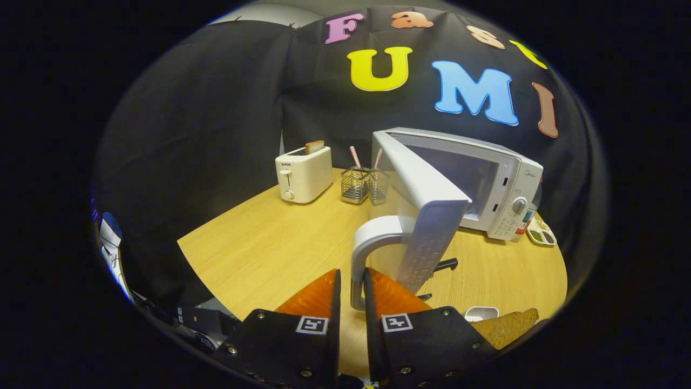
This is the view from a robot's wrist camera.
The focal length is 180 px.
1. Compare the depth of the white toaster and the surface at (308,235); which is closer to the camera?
Pretty sure it's the surface at (308,235).
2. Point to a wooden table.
(270,248)
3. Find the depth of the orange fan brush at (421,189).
This photo doesn't show any orange fan brush.
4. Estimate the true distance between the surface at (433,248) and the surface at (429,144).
Somewhere around 30.1 cm.
